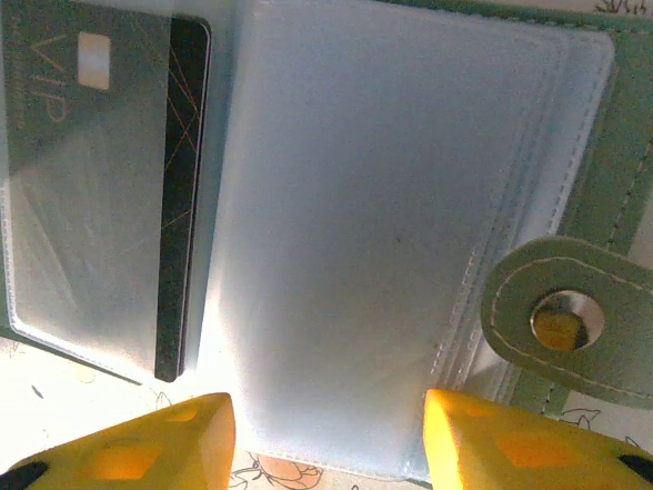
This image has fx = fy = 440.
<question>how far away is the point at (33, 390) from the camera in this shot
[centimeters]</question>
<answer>About 14.6 centimeters</answer>
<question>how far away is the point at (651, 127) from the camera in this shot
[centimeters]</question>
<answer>About 7.6 centimeters</answer>
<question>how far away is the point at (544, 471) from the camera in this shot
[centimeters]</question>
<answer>About 6.0 centimeters</answer>
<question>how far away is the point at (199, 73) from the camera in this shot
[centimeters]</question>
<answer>About 8.8 centimeters</answer>
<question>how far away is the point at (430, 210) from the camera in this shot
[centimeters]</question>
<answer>About 8.7 centimeters</answer>
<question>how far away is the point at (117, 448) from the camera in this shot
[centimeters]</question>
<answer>About 7.0 centimeters</answer>
